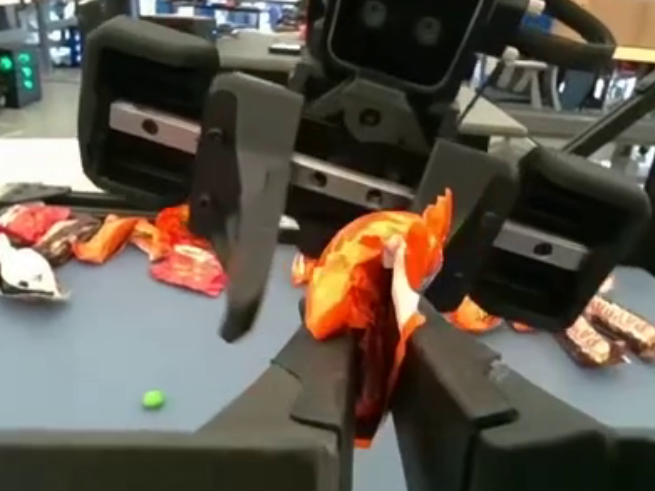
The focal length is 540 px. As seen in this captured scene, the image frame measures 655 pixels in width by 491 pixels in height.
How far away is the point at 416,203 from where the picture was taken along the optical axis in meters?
0.161

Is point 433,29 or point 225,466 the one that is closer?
point 225,466

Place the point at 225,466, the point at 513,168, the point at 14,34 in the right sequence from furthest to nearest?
the point at 14,34 > the point at 513,168 > the point at 225,466

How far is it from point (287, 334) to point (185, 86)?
0.295m

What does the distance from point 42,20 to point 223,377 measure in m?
5.214

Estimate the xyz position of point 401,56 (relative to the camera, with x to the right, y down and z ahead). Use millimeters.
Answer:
(25, -65, 184)

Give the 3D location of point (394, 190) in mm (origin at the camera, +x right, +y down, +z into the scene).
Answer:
(23, -19, 184)

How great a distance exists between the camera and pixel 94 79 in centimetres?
17.1

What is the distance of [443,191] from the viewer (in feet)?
0.527

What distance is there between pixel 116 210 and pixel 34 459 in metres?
0.626

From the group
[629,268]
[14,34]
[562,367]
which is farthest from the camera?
[14,34]

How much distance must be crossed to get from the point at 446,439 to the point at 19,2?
214.04 inches

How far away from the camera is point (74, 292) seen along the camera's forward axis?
0.472m

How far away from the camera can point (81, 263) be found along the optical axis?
51.9cm

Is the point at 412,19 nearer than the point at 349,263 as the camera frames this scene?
No

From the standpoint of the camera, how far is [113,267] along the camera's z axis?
51.8 cm

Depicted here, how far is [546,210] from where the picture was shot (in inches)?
7.50

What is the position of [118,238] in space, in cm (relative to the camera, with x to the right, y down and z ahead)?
(-21.3, -0.7, 54.8)

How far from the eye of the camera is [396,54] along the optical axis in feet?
0.604

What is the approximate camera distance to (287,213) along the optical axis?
205 mm

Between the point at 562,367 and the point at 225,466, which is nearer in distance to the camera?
the point at 225,466

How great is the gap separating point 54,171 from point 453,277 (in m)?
1.480

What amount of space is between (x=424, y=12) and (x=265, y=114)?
0.063 m
